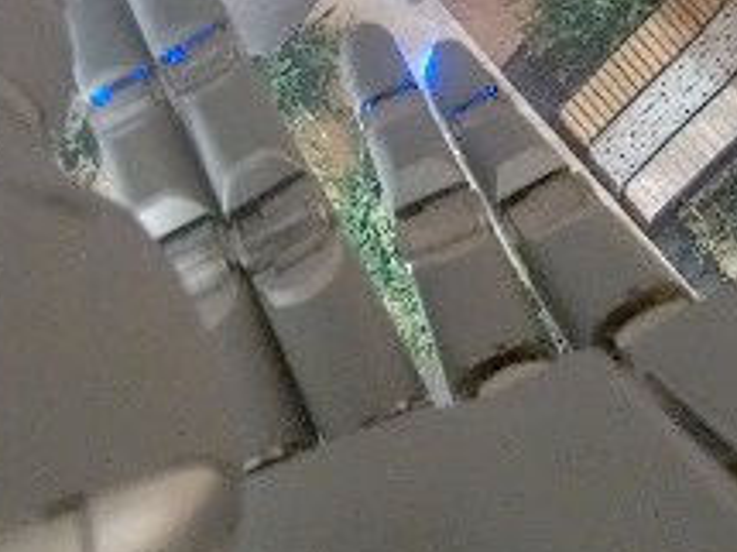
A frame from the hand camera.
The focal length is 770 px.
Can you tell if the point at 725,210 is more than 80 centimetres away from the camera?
no
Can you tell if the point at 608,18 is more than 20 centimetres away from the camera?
yes
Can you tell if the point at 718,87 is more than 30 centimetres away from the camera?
yes
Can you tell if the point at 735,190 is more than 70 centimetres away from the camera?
no
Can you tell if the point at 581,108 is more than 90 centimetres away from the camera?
no
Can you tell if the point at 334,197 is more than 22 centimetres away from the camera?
yes
